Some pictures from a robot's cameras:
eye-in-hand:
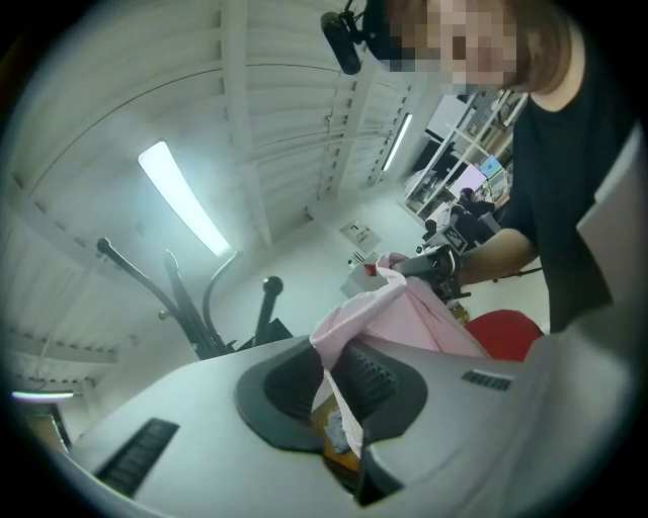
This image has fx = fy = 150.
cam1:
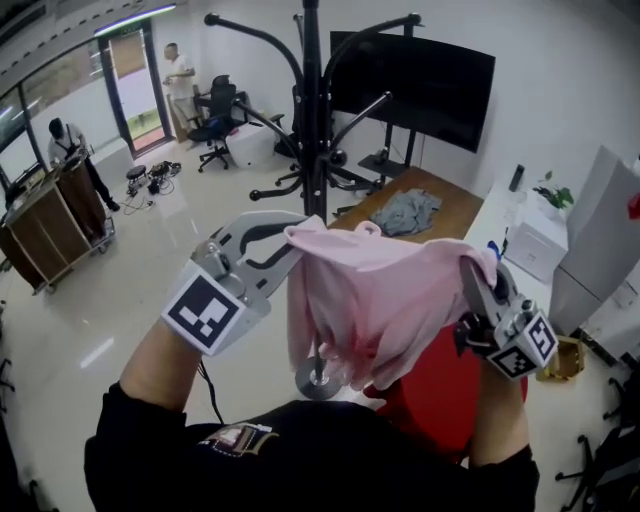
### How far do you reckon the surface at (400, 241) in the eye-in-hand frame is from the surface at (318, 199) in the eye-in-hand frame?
Roughly 1.71 m.

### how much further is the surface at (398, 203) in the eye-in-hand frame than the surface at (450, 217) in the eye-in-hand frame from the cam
Just about 1.86 m.

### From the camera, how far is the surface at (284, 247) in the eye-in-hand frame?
I'd estimate 2.38 m.

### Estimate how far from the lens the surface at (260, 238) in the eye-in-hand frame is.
It's about 2.31 m away.

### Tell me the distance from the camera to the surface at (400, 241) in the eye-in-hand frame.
Roughly 2.66 m.

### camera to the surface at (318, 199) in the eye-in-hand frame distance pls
Estimated at 2.75 m.

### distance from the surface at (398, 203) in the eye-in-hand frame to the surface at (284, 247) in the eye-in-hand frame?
Around 2.76 m, point to point.

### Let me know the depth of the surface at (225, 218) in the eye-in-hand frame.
1.56 m.

